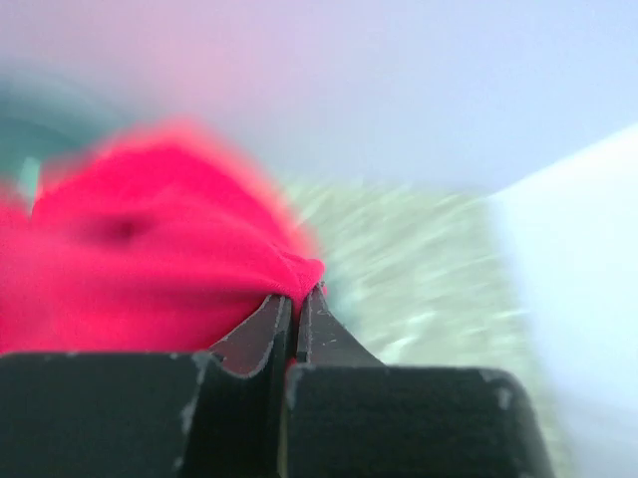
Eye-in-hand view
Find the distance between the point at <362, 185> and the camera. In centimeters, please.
57.0 centimeters.
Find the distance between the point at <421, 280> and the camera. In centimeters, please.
57.4 centimeters.
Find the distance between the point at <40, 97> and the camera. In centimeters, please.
28.2 centimeters.
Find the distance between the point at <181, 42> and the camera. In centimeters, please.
26.5 centimeters.
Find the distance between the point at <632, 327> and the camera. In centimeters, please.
56.6 centimeters.
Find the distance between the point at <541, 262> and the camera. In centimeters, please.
66.6 centimeters.
